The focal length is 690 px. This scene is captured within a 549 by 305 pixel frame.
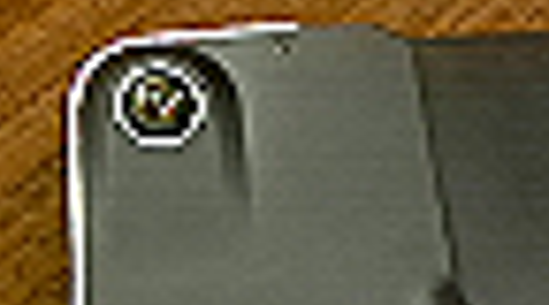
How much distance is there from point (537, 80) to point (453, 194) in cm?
12.3

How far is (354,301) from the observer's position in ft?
1.346

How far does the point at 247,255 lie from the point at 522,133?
0.737 ft

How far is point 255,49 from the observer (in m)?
0.472

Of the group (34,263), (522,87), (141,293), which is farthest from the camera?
(34,263)

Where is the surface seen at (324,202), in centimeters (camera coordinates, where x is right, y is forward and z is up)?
(3.2, 43.4, -3.1)

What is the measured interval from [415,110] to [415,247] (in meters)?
0.096

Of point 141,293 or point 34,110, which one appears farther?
point 34,110

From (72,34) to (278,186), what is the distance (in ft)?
1.359

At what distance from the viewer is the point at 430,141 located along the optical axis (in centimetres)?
46.3

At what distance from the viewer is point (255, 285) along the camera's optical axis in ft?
1.367

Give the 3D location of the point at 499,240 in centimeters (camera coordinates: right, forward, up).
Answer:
(15.5, 45.8, -6.0)

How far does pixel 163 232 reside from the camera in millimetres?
429

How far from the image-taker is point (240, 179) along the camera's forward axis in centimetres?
44.0

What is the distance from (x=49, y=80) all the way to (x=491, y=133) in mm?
466

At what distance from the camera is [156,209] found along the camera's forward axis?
43.4 centimetres

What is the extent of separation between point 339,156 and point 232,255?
0.303 feet

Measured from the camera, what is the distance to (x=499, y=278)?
0.446 metres

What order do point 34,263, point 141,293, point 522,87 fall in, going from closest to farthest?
point 141,293, point 522,87, point 34,263

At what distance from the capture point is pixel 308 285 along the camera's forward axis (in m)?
0.415

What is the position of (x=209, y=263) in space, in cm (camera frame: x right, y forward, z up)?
(-3.7, 42.2, -6.7)

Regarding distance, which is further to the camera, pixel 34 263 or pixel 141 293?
pixel 34 263
